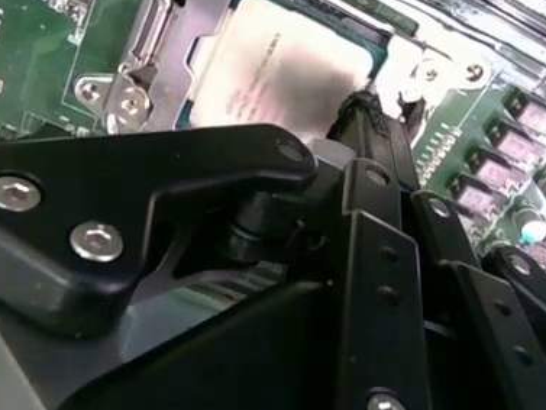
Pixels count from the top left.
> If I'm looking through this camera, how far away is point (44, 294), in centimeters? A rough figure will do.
approximately 7 centimeters
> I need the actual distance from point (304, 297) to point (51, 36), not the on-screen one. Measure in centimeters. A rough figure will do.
approximately 12 centimeters
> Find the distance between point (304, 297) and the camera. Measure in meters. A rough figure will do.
approximately 0.09 meters
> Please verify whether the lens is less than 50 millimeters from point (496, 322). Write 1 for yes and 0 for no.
0
